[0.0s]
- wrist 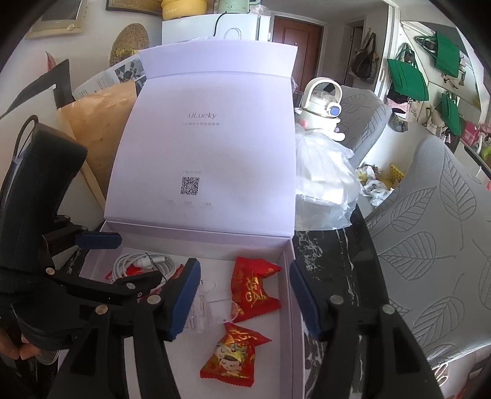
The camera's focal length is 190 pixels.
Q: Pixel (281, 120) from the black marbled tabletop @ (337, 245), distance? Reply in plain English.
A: I get 19.4 centimeters.
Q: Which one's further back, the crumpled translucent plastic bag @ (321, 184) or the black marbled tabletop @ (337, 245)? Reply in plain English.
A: It's the black marbled tabletop.
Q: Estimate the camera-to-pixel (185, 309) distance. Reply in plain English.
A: That's 7.7 centimeters.
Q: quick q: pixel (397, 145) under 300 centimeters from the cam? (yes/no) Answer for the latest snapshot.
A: yes
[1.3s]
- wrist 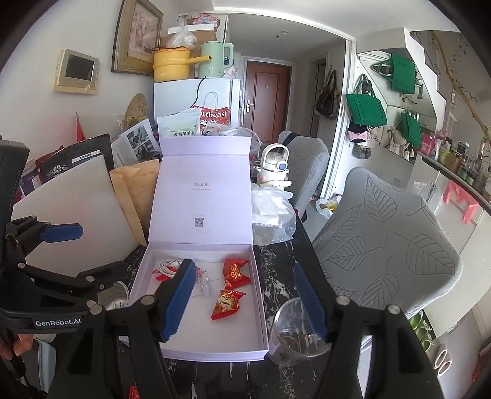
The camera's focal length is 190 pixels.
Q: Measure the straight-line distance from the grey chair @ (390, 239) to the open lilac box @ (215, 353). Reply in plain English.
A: Roughly 44.8 centimeters.
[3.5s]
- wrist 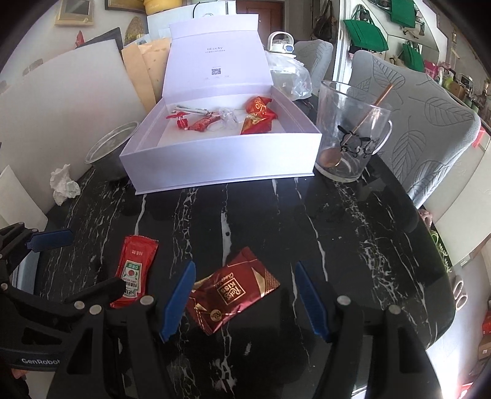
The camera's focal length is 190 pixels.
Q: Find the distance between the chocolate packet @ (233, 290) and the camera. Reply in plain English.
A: 13.0 centimeters from the camera.
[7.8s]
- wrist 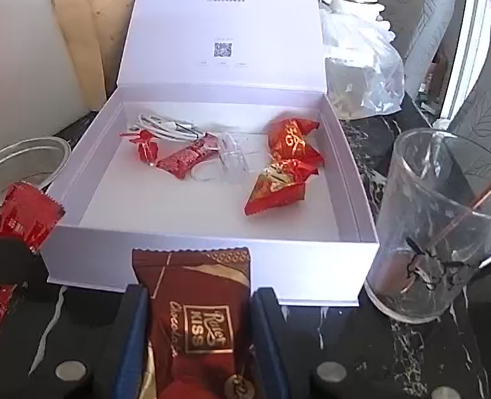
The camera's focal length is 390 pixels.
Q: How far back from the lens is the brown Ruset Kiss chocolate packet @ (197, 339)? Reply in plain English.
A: The brown Ruset Kiss chocolate packet @ (197, 339) sits about 11.0 centimeters away.
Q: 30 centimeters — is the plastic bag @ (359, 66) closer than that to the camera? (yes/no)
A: no
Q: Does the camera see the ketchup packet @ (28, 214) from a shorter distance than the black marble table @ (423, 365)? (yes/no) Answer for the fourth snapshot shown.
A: yes
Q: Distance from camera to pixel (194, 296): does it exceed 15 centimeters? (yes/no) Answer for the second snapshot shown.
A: yes
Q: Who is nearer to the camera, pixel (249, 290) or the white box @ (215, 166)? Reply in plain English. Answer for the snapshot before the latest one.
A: Pixel (249, 290).
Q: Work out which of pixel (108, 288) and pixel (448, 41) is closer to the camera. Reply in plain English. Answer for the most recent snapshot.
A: Pixel (108, 288), I think.
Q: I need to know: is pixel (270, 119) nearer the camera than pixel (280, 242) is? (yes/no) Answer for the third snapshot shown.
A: no
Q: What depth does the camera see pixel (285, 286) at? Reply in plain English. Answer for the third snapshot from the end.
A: About 36.8 centimeters from the camera.
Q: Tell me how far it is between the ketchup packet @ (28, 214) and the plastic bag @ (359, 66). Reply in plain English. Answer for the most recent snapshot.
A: approx 37.4 centimeters
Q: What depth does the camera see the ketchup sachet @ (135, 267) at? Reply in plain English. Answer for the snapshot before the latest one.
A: It's 14.3 centimeters away.
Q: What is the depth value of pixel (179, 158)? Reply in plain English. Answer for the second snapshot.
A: Roughly 43.8 centimeters from the viewpoint.
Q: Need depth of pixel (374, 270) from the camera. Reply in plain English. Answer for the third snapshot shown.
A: Estimated at 14.2 centimeters.
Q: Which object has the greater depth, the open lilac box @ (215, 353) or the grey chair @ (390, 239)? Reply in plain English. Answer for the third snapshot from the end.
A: The more distant is the grey chair.
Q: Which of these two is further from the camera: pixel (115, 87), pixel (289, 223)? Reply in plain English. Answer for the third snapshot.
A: Pixel (115, 87) is more distant.
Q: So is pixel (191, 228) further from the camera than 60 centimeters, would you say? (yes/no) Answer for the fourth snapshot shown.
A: no
